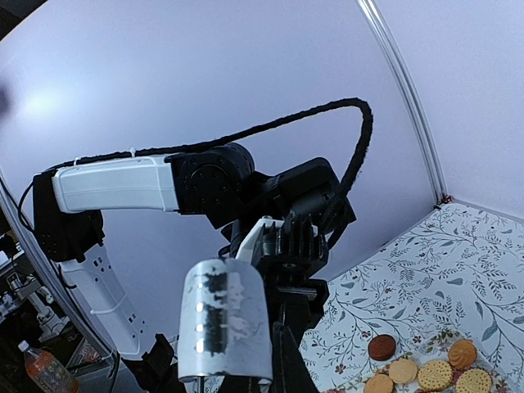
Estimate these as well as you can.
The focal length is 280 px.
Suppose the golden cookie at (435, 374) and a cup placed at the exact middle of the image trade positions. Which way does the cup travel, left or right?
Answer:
Right
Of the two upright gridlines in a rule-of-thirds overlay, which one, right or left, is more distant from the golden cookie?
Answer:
Left
